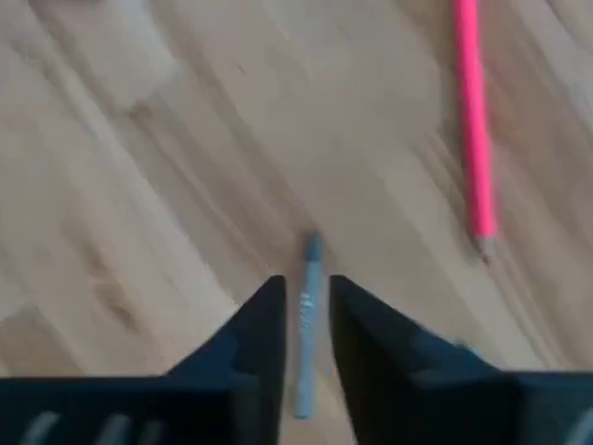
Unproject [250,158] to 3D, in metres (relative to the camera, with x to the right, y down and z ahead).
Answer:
(-0.021, -0.028, 0.176)

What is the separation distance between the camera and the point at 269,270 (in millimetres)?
181

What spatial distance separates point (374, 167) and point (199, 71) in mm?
88

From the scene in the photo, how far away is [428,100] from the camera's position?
16.6cm

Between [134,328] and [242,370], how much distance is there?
0.506 feet

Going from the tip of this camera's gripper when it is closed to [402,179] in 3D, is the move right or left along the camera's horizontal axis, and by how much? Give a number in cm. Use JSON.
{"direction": "right", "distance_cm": 3.9}

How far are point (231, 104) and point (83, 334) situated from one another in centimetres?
13.6

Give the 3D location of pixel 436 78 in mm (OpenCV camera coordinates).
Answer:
(56, -58, 164)

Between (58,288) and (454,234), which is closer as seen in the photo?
(454,234)

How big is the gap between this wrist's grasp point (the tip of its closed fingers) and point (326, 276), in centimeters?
7.0

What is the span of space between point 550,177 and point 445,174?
40 mm

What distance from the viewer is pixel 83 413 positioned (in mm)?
35

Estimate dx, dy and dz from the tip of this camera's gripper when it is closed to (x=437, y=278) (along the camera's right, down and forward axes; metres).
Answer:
(0.055, 0.005, 0.063)

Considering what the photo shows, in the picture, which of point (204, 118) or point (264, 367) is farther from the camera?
point (204, 118)

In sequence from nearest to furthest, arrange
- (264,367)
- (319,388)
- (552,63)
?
(264,367), (552,63), (319,388)

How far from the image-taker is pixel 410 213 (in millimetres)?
171

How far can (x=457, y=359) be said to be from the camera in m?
0.065

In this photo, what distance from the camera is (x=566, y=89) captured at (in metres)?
0.159

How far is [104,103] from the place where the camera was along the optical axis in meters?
0.181

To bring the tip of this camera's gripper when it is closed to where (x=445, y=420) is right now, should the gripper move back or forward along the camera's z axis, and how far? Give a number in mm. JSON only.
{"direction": "back", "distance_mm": 61}

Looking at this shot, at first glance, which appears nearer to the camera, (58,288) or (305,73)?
(305,73)

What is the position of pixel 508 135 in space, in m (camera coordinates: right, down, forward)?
(0.084, -0.035, 0.163)

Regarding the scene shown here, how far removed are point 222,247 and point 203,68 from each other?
8.0 cm

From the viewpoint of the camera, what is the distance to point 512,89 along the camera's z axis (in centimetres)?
16.1

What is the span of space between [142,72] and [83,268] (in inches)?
3.89

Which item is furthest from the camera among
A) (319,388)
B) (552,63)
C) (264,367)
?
(319,388)

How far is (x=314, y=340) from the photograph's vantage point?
0.597 feet
